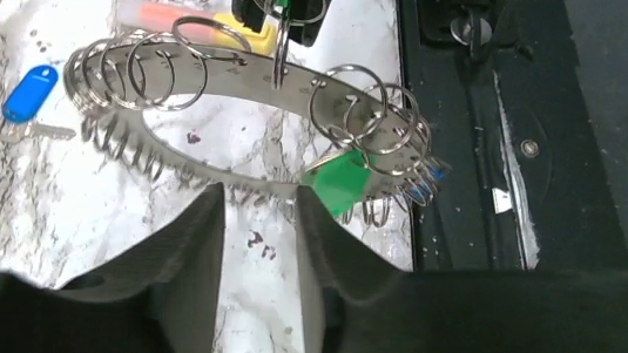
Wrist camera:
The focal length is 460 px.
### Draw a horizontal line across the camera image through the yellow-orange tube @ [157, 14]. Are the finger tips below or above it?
Below.

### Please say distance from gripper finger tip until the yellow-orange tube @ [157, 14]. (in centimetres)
23.1 centimeters.

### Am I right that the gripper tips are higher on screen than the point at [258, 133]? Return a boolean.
False.

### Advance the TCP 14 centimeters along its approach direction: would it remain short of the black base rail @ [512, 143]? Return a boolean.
False

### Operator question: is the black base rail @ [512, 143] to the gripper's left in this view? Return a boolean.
False

